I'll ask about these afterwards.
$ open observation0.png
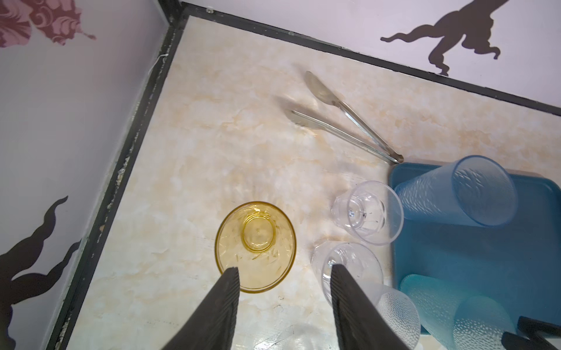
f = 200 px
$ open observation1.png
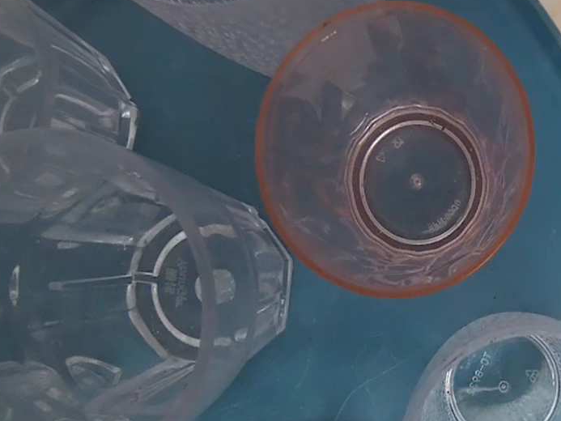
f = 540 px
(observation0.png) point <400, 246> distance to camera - 346 mm.
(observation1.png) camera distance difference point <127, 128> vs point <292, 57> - 99 mm.
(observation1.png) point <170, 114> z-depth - 247 mm.
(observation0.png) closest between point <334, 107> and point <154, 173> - Point <154, 173>.
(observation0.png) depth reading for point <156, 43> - 409 mm.
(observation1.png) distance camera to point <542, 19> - 199 mm.
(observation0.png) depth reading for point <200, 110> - 363 mm.
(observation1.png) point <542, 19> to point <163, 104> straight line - 156 mm.
